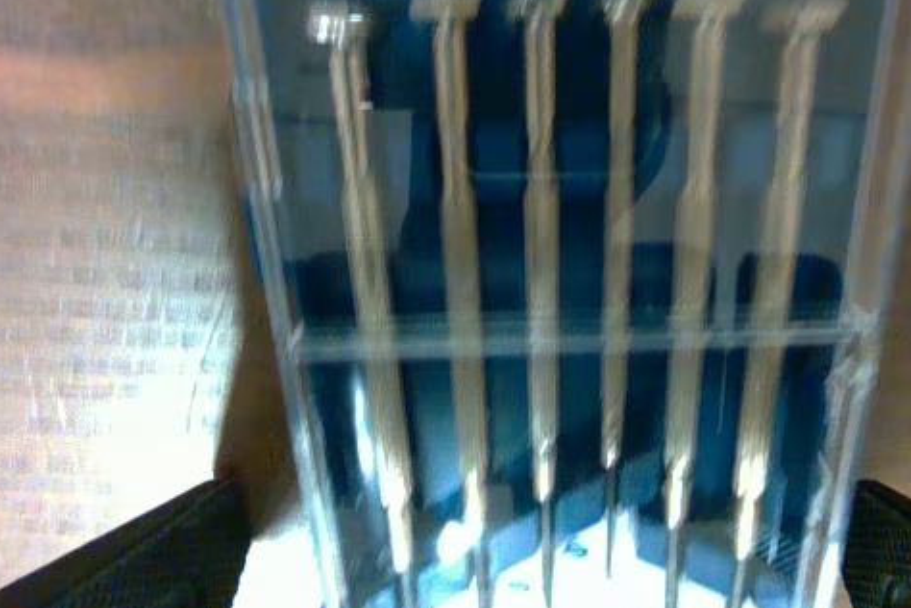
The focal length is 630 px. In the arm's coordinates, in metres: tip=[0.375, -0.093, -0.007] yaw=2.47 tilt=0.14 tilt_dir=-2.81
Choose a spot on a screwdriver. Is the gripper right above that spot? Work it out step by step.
Screwdriver: pixel (804, 18)
Where the gripper would land: (534, 532)
Gap right in the image ≈ 0.033 m
Gap up in the image ≈ 0.072 m
Image right, in the arm's axes = (cos(yaw), sin(yaw)) = (cos(2.47), sin(2.47)) = (-0.783, 0.622)
Image up, in the arm's axes = (-sin(yaw), cos(yaw)) = (-0.622, -0.783)
Move = gap right × image right + gap up × image up = 0.033 × (-0.783, 0.622) + 0.072 × (-0.622, -0.783) = (-0.071, -0.036) m
Target = tip + move = (0.375, -0.093) + (-0.071, -0.036) = (0.304, -0.129) m
Distance to move = √((-0.071)² + (-0.036)²) = 0.080 m
Lined up (within 0.02 m)? 0.080 ≥ 0.02, so no
